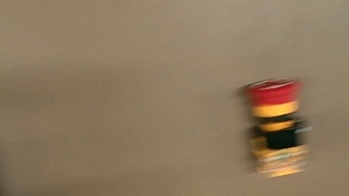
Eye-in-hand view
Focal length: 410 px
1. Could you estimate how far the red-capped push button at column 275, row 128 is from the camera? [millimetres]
338 millimeters
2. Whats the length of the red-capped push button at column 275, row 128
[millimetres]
80 millimeters
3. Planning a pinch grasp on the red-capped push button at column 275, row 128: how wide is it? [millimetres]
48 millimeters
